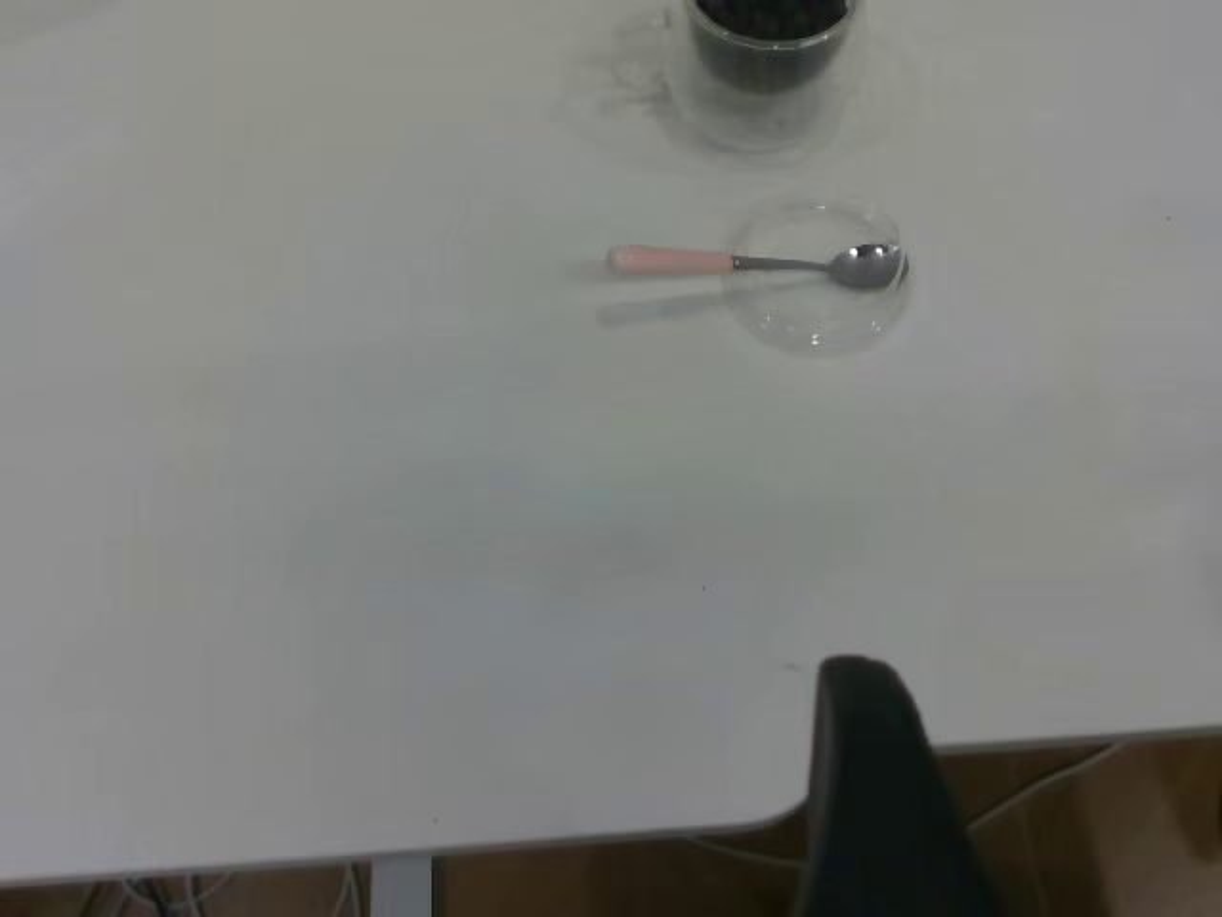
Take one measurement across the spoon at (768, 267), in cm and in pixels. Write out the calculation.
Real size ≈ 13.6 cm
Edge pixels: (615, 270), (900, 266)
Size in pixels = √((900 − 615)² + (270 − 266)²) = 285 px
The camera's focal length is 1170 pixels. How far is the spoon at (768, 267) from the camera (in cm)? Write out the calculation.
Depth = focal length × real size / size in pixels = 1170 × 13.6 / 285 = 55.8 cm
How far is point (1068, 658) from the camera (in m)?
0.481
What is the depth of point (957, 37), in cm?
63.0
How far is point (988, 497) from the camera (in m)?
0.512
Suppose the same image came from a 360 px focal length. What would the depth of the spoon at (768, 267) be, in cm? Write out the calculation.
Depth = focal length × real size / size in pixels = 360 × 13.6 / 285 = 17.2 cm
